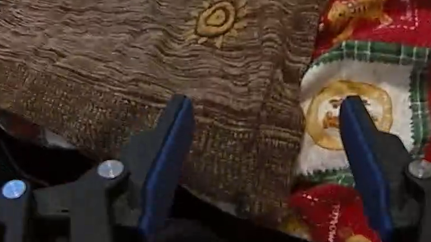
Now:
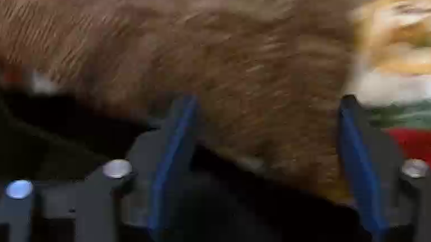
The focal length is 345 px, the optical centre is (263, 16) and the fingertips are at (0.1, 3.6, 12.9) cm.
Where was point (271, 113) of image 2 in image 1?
[241, 174]
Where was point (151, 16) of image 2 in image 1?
[152, 101]
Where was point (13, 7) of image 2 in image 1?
[26, 74]
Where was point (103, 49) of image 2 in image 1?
[115, 123]
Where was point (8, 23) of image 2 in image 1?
[23, 89]
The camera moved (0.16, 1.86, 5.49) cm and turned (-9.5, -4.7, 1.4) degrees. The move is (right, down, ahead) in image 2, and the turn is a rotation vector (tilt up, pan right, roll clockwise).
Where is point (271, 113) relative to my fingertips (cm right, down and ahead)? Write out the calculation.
Same point in image 1: (241, 174)
Lens distortion: too large to triangulate
Depth ≈ 11.8 cm
Right of the camera = (x - centre x) × depth / focal length = (271 - 263) × 11.8 / 345 = 0.3 cm
Down from the camera = (y - centre y) × depth / focal length = (113 - 16) × 11.8 / 345 = 3.3 cm
Offset = (right, down, depth) - fingertips = (0.3, 3.3, 11.8) - (0.1, 3.6, 12.9) = (0.2, -0.3, -1.1) cm
Would the fingertips close on that exact spot? yes
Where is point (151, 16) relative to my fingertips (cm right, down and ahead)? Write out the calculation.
Same point in image 1: (152, 101)
Lens distortion: too large to triangulate
Depth ≈ 15.6 cm
Right of the camera ≈ -5.3 cm
Down from the camera ≈ 0.0 cm
Offset = (right, down, depth) - fingertips = (-5.3, 0.0, 15.6) - (0.1, 3.6, 12.9) = (-5.4, -3.6, 2.7) cm
Would the fingertips close on that exact spot? no
